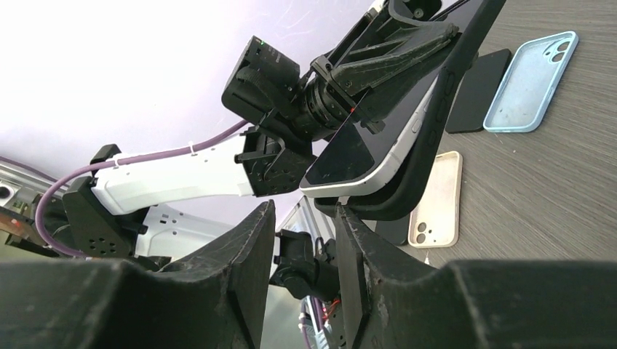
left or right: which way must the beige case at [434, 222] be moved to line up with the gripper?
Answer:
Left
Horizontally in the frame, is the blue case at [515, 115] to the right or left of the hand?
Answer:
Right
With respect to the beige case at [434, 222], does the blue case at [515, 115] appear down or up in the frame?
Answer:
Up
